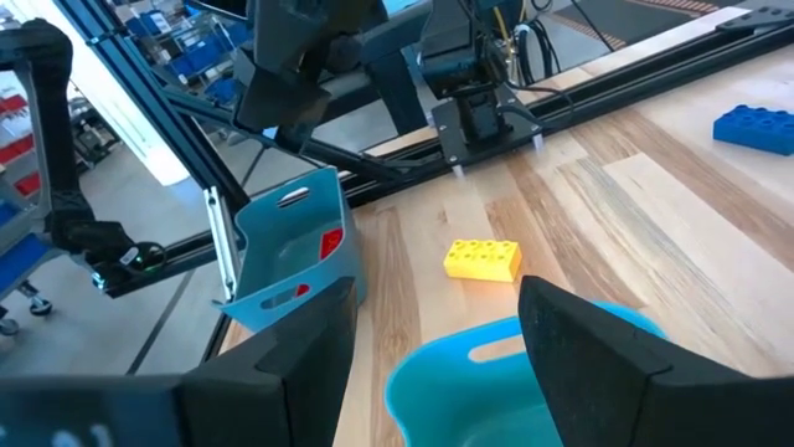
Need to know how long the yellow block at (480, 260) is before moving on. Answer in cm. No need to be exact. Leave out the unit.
7
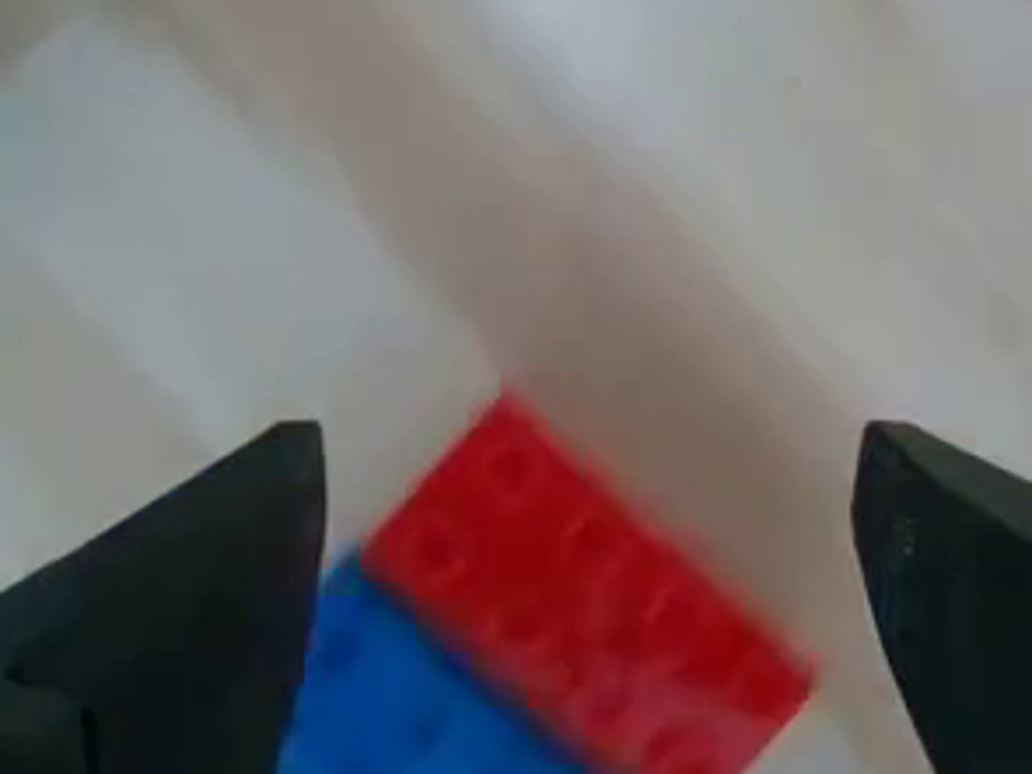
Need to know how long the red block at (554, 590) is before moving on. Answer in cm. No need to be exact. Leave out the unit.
6
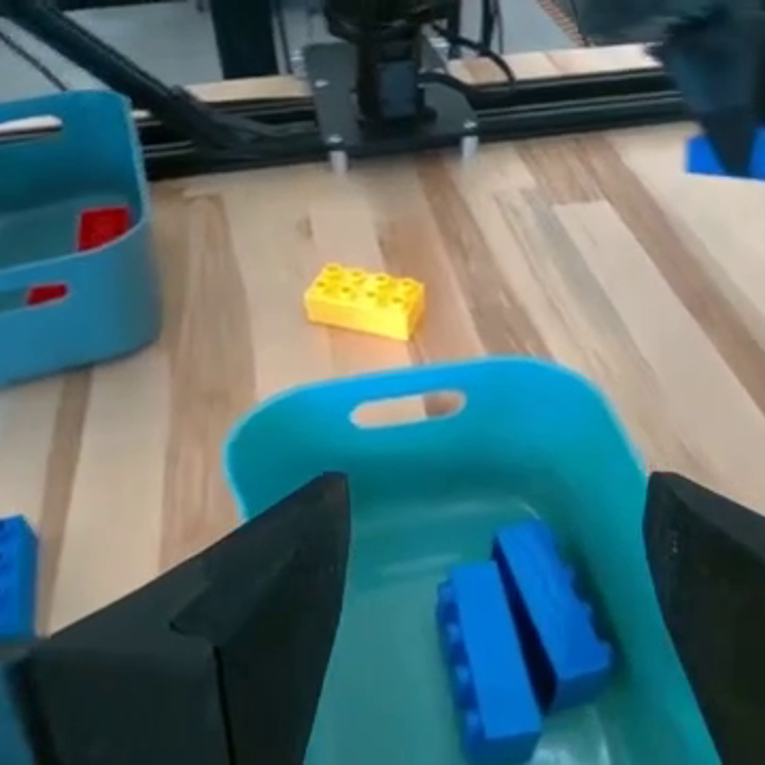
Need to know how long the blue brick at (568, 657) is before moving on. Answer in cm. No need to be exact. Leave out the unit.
7
